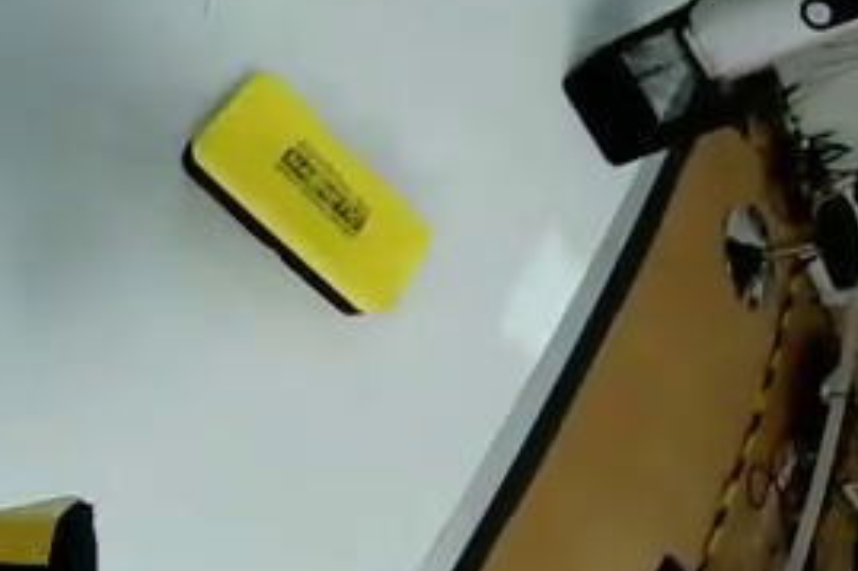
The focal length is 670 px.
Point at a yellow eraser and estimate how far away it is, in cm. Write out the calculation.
Pixel: (263, 154)
Opposite edges: (220, 113), (404, 286)
Size in the image = √((404 − 220)² + (286 − 113)²) = 253 px
True size ≈ 10.6 cm
Depth = focal length × true size / size in the image = 670 × 10.6 / 253 = 28.1 cm
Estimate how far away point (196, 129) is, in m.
0.269
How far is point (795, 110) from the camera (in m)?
2.647
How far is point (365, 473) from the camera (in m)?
0.287
